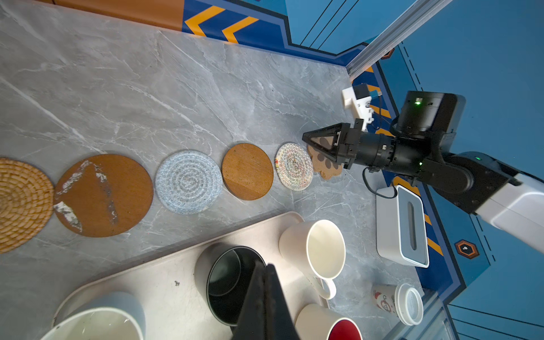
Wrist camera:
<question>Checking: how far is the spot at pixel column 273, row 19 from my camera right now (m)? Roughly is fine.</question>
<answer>It's 0.46 meters away.</answer>
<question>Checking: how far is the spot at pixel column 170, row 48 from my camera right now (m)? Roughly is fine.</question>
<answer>It's 0.38 meters away.</answer>
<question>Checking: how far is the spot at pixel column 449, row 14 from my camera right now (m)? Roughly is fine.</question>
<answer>It's 0.50 meters away.</answer>
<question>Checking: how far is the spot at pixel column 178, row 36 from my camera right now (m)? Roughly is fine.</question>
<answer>It's 0.40 meters away.</answer>
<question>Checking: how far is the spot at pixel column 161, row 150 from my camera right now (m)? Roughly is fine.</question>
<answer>It's 0.32 meters away.</answer>
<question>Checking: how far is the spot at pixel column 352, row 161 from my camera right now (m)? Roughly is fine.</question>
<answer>It's 0.33 meters away.</answer>
